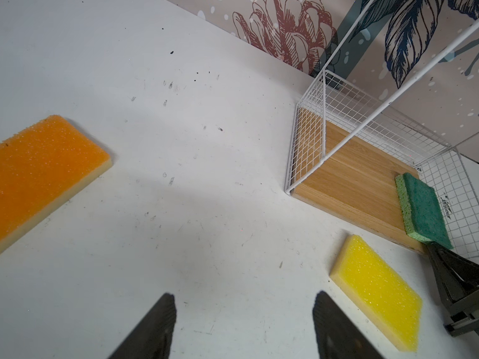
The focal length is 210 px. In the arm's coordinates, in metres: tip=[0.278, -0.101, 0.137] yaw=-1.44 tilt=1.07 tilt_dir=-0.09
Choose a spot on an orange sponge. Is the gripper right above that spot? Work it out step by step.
Orange sponge: at (9, 185)
Where the gripper would land: (189, 313)
Offset right in the image ≈ -0.162 m
Offset up in the image ≈ 0.083 m
Image right, in the arm's axes = (cos(yaw), sin(yaw)) = (cos(-1.44), sin(-1.44)) = (0.130, -0.991)
Image up, in the arm's axes = (-sin(yaw), cos(yaw)) = (0.991, 0.130)
Move = offset right × image right + offset up × image up = -0.162 × (0.130, -0.991) + 0.083 × (0.991, 0.130) = (0.061, 0.171) m
Goal = tip + move = (0.278, -0.101) + (0.061, 0.171) = (0.339, 0.070) m
Distance to move = √(0.061² + 0.171²) = 0.182 m
Lined up (within 0.02 m)? 0.182 ≥ 0.02, so no
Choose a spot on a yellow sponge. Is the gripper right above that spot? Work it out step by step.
Yellow sponge: at (371, 283)
Where the gripper would land: (189, 313)
Offset right in the image ≈ 0.217 m
Offset up in the image ≈ 0.030 m
Image right, in the arm's axes = (cos(yaw), sin(yaw)) = (cos(-1.44), sin(-1.44)) = (0.130, -0.991)
Image up, in the arm's axes = (-sin(yaw), cos(yaw)) = (0.991, 0.130)
Move = offset right × image right + offset up × image up = 0.217 × (0.130, -0.991) + 0.030 × (0.991, 0.130) = (0.058, -0.211) m
Goal = tip + move = (0.278, -0.101) + (0.058, -0.211) = (0.336, -0.312) m
Distance to move = √(0.058² + (-0.211)²) = 0.219 m
Lined up (within 0.02 m)? 0.219 ≥ 0.02, so no
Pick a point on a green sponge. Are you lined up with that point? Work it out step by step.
Green sponge: at (421, 212)
Where the gripper would land: (189, 313)
Offset right in the image ≈ 0.351 m
Offset up in the image ≈ 0.132 m
Image right, in the arm's axes = (cos(yaw), sin(yaw)) = (cos(-1.44), sin(-1.44)) = (0.130, -0.991)
Image up, in the arm's axes = (-sin(yaw), cos(yaw)) = (0.991, 0.130)
Move = offset right × image right + offset up × image up = 0.351 × (0.130, -0.991) + 0.132 × (0.991, 0.130) = (0.176, -0.331) m
Goal = tip + move = (0.278, -0.101) + (0.176, -0.331) = (0.454, -0.432) m
Distance to move = √(0.176² + (-0.331)²) = 0.375 m
Lined up (within 0.02 m)? 0.375 ≥ 0.02, so no
